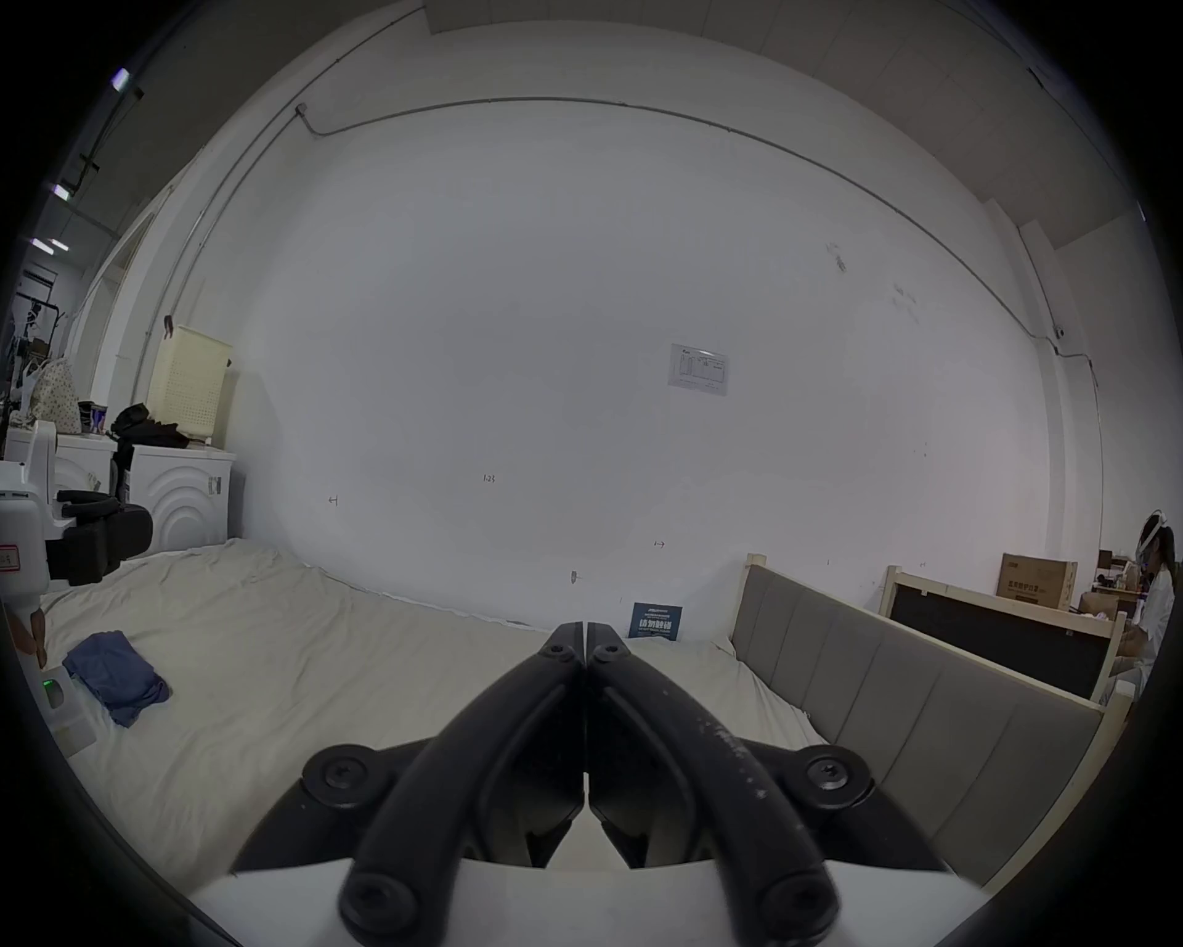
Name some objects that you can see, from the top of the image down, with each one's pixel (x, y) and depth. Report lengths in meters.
- white paper notice: [691, 368], 1.198 m
- dark blue sign card: [647, 619], 1.154 m

